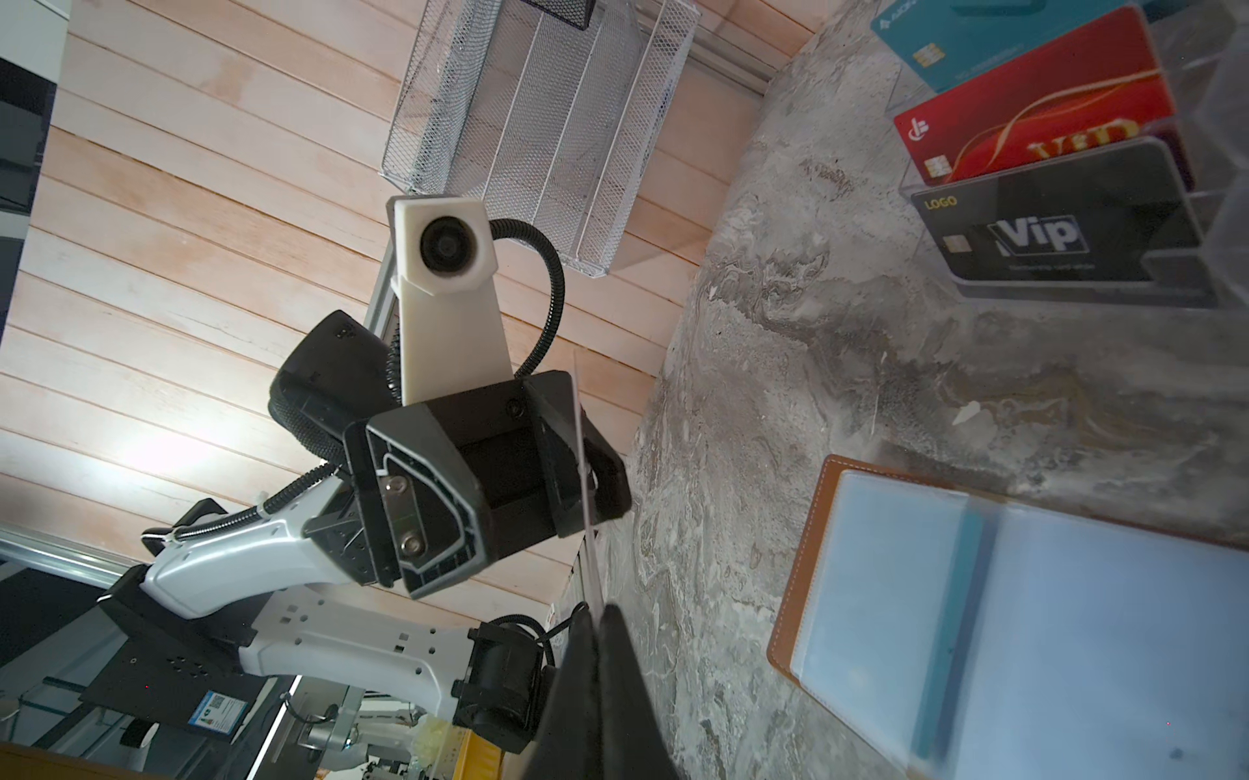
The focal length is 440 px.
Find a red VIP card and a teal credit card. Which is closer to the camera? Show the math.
Red VIP card: pixel (1077, 95), depth ≈ 13.5 cm
Teal credit card: pixel (952, 39), depth ≈ 17.2 cm
Compare the depths: 13.5 < 17.2
Closer to the camera: red VIP card
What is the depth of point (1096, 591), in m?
0.127
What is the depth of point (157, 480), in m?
0.691
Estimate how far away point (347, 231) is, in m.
0.657
